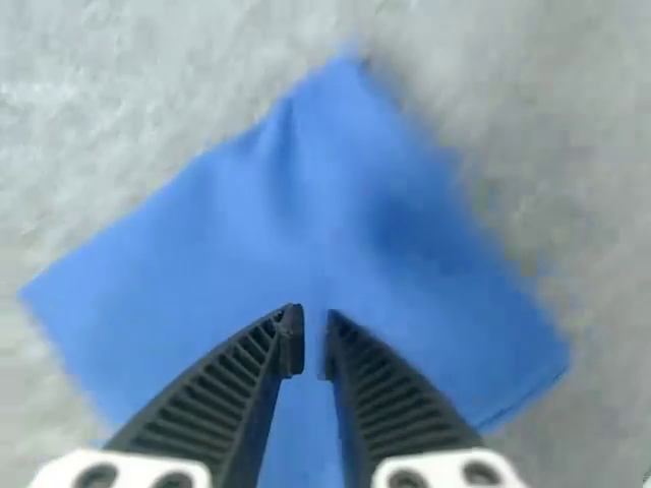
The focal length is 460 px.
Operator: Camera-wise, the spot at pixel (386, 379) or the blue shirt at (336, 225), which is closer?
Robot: spot at pixel (386, 379)
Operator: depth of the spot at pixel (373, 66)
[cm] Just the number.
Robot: 19.2
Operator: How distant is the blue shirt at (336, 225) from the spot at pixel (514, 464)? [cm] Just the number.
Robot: 13.0
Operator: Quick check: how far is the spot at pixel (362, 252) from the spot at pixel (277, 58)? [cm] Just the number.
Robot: 8.8
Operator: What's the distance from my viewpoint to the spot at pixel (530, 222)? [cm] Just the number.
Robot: 19.6
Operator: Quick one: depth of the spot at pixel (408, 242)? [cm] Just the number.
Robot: 19.2
